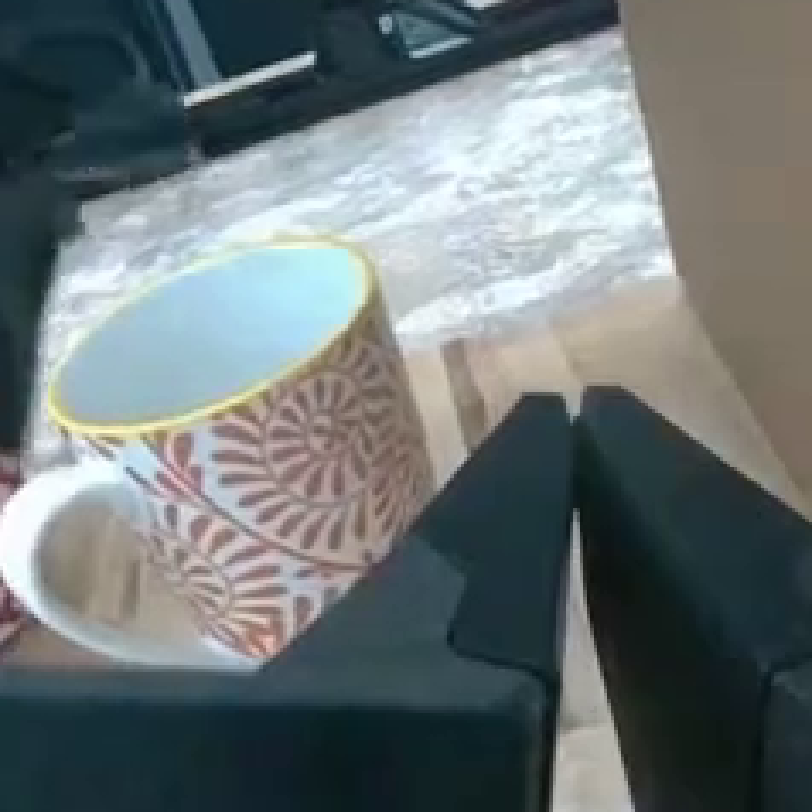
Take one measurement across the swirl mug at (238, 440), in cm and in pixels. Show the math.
True span ≈ 10.4 cm
Edge pixels: (41, 619), (384, 310)
Span in the image = √((384 − 41)² + (619 − 310)²) = 462 px
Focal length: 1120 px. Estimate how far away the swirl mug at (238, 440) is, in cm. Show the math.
Distance = focal length × true span / span in the image = 1120 × 10.4 / 462 = 25.2 cm
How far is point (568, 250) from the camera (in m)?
0.486
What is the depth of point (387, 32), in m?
0.757
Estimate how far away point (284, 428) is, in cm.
25.2
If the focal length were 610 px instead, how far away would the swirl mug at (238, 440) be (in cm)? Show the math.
Distance = focal length × true span / span in the image = 610 × 10.4 / 462 = 13.7 cm
